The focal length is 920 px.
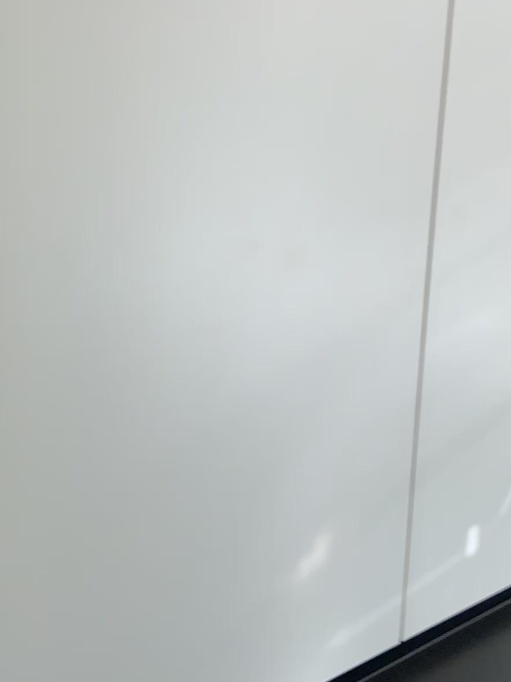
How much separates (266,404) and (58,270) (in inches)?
22.6

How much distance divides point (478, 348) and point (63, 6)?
1394mm

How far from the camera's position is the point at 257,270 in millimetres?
1800

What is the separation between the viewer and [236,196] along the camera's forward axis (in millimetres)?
1722

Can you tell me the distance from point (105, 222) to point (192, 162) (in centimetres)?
20

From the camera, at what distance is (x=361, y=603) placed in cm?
228

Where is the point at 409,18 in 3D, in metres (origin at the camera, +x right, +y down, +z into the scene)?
(0.33, -0.68, 1.91)

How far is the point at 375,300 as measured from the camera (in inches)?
80.8

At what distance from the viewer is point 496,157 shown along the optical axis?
2221mm

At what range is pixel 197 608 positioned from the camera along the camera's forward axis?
1908 mm

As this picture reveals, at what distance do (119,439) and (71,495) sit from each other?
13cm

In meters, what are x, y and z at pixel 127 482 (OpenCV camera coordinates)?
(-0.23, 0.26, 1.71)

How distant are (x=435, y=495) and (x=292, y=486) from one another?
1.75ft

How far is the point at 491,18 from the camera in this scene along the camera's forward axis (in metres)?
2.09

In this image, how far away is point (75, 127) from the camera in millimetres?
1471

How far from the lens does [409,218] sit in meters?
2.06

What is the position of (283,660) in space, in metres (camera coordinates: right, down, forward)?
(0.06, 0.71, 2.13)

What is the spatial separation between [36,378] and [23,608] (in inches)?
16.2
